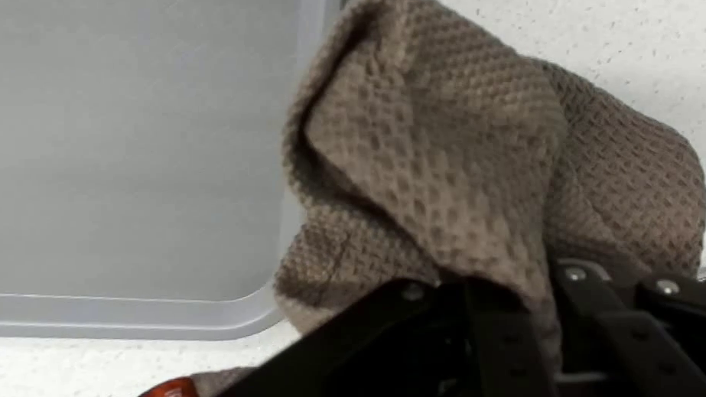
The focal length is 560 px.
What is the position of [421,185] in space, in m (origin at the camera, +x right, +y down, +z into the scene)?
(0.016, -0.003, 0.125)

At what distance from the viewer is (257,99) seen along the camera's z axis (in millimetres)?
324

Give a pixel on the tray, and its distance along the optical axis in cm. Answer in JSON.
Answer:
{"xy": [103, 113], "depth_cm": 32.1}

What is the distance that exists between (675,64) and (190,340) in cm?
36.0

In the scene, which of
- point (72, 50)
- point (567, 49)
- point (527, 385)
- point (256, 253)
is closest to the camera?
point (527, 385)

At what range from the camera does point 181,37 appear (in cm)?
30.7

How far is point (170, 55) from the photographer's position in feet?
1.02

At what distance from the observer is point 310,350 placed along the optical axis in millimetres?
103

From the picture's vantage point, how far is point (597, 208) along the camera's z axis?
0.522ft

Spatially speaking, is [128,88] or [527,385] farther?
[128,88]

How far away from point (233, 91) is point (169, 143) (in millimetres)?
49

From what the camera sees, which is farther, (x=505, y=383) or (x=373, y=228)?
(x=373, y=228)

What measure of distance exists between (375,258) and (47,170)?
0.865ft

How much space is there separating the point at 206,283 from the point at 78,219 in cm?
8.4

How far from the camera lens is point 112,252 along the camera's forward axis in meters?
0.36

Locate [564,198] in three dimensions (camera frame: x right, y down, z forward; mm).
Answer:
(60, 0, 155)

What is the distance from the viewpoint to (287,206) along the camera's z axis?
1.159 ft

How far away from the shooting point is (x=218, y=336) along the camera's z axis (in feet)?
1.24
